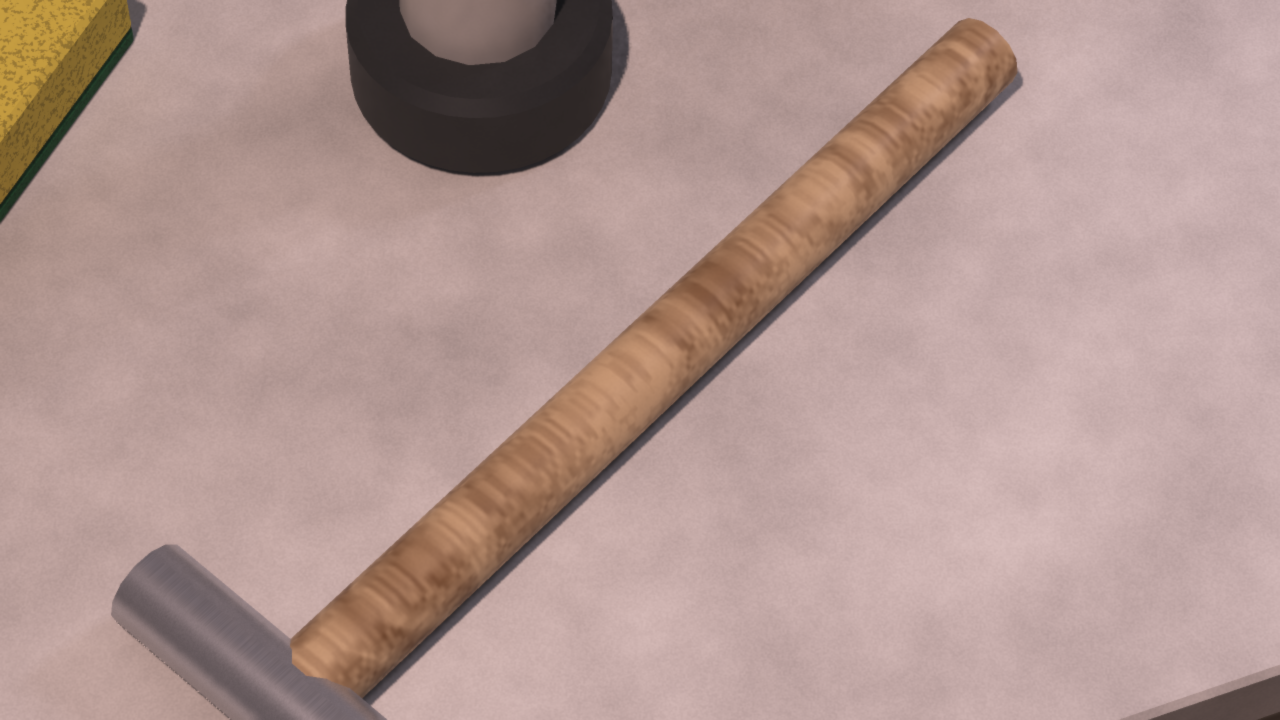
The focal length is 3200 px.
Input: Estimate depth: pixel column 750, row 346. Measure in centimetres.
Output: approximately 94.1 centimetres
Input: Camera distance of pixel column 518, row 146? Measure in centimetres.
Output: approximately 96.1 centimetres
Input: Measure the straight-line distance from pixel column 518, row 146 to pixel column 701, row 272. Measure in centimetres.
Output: approximately 7.6 centimetres
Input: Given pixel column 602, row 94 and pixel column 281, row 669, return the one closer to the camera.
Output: pixel column 281, row 669
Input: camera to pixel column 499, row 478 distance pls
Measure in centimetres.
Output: approximately 88.4 centimetres
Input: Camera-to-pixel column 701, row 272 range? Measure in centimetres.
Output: approximately 92.6 centimetres
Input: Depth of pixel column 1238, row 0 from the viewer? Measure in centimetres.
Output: approximately 101.7 centimetres
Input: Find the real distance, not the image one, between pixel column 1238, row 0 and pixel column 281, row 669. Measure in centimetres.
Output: approximately 38.5 centimetres
